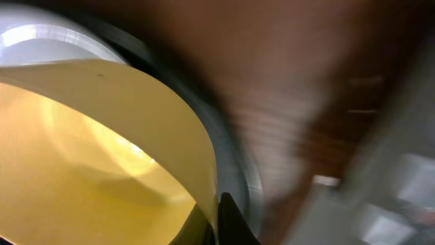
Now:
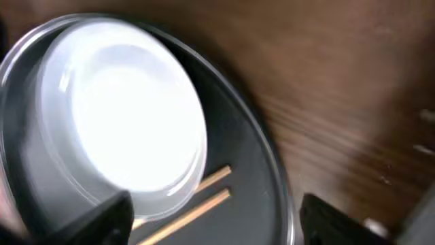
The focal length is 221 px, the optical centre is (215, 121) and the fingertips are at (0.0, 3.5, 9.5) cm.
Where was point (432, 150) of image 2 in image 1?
[360, 110]
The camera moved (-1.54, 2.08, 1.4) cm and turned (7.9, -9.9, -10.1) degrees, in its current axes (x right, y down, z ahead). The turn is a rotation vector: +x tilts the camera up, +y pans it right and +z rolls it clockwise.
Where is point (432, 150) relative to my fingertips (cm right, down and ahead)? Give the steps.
Same point in image 1: (360, 110)
Lens distortion: small
Without the rotation = (360, 110) rotated by (-7.9, 9.9, 10.1) degrees = (421, 175)
Shift in y = 175 - 150 = 25 px
Pixels from centre = 175 - 121 = 54 px
Depth = (focal length × move down - pixels from centre × move ahead) / shift = (221 × 2.08 - 54 × 1.4) / 25 = (459.68 - 75.6) / 25 = 384.08 / 25 = 15.4 cm
Right of the camera ≈ 15.3 cm
Down from the camera ≈ 2.0 cm
From the fingertips = (right, down, depth) - fingertips = (15.3, 2.0, 15.4) - (0.0, 3.5, 9.5) = (15.3, -1.5, 5.9) cm
Between the fingers? no
